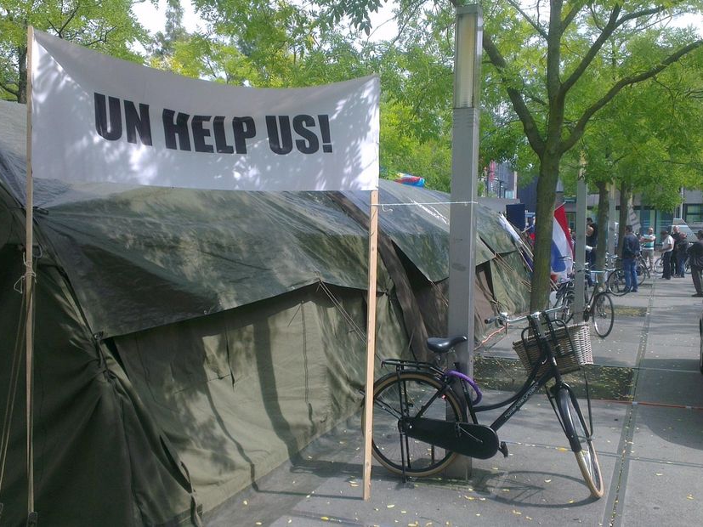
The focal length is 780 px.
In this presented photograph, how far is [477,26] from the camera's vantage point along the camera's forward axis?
597 centimetres

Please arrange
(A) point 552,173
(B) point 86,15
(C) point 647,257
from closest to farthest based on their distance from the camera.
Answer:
(A) point 552,173 → (B) point 86,15 → (C) point 647,257

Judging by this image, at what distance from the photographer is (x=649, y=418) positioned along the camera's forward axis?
750 centimetres

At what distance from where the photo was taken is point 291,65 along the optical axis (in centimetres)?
984

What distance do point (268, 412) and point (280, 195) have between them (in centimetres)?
270

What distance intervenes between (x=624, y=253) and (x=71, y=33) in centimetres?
1400

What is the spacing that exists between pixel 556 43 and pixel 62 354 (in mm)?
7241

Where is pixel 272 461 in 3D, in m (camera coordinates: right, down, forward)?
(-0.58, 1.46, 5.75)

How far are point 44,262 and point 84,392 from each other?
0.80 meters

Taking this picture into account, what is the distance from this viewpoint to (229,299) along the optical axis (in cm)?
566

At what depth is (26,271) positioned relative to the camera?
3.98 meters

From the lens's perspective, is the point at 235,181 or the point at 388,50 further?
the point at 388,50

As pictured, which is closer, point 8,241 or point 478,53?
point 8,241

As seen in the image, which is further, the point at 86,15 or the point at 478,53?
the point at 86,15

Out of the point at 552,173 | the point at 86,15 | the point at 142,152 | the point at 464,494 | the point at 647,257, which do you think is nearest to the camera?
the point at 142,152

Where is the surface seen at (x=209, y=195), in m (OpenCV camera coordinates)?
(-1.21, -0.58, 6.69)

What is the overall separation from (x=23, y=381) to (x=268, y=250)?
2.38m

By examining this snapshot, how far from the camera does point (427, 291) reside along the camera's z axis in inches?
395

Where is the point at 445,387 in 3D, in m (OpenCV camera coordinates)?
(0.67, 0.87, 5.53)

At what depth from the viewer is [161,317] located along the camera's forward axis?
5078 mm

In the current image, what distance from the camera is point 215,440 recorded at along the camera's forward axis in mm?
5346

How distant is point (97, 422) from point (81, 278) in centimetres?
87

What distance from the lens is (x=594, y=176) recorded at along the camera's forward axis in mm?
16533
